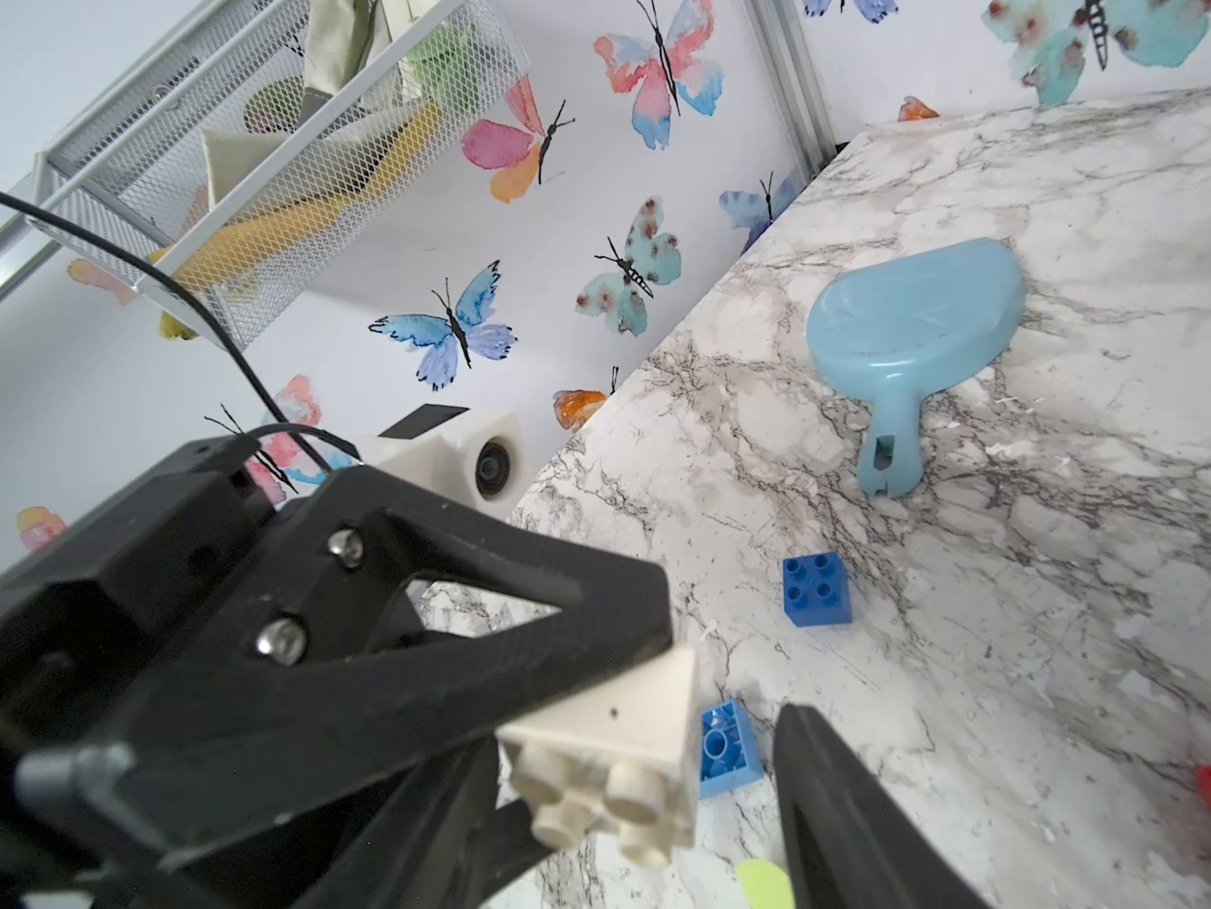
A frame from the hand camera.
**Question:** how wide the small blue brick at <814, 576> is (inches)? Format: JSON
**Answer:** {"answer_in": 1.3}

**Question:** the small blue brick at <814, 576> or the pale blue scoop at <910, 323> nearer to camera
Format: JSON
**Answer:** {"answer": "small blue brick"}

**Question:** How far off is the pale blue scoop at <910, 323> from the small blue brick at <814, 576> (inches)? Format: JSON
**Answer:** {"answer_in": 7.0}

